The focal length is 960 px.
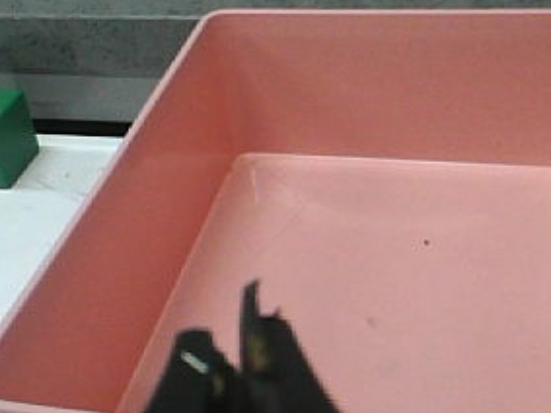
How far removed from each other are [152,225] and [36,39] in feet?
0.664

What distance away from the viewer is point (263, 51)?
0.576 metres

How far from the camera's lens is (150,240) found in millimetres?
490

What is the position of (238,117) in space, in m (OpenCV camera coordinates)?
(-0.023, -0.056, 0.605)

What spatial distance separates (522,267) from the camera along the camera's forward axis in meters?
0.516

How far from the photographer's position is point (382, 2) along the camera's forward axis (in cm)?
58.4

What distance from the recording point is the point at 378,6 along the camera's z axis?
58.1 centimetres

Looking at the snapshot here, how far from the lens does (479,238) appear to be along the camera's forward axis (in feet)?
1.760

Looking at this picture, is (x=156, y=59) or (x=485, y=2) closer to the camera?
(x=485, y=2)

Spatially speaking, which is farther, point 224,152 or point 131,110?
point 131,110

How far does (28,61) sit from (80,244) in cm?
26.0

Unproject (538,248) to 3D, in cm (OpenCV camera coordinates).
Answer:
(14.0, 2.2, 52.7)

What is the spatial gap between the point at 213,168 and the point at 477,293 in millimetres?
172

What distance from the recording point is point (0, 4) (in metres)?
0.633

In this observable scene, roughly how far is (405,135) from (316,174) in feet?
0.196

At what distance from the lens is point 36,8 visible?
62.2 cm

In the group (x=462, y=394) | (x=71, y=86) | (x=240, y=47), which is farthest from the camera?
(x=71, y=86)

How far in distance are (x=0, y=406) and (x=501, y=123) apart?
34.9 cm

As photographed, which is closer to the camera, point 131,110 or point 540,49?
point 540,49

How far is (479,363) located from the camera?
0.466m

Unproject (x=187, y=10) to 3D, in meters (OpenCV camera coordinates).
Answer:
(-0.055, -0.124, 0.597)

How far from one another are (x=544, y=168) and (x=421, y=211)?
82 millimetres

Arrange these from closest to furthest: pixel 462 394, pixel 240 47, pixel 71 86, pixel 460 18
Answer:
1. pixel 462 394
2. pixel 460 18
3. pixel 240 47
4. pixel 71 86
